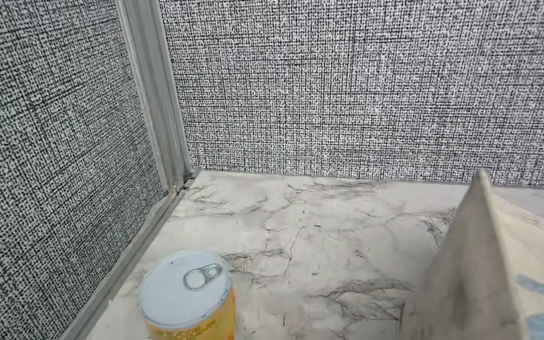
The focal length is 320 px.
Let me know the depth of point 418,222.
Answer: ~39.4 centimeters
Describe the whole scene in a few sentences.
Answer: A yellow can with a pale lid and a pull tab stands on a white marble-patterned surface with grey veins. Grey woven-textured panels rise behind it and to the left, joined by a grey strip at the corner. A pale, pointed object with some blue on it is partly visible at the right edge.
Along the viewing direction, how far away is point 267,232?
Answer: ~39.0 centimeters
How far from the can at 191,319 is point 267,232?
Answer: ~17.3 centimeters
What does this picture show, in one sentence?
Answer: It shows a yellow pull-tab can on a marble-patterned surface enclosed by grey textured panels, with a pale object partly in view on the right.
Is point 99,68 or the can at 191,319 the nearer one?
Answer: the can at 191,319
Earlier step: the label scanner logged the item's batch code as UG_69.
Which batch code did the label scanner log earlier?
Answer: The label scanner logged the batch code UG_69.
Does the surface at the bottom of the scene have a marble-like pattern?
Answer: Yes, the surface is white with grey marble-like veins.
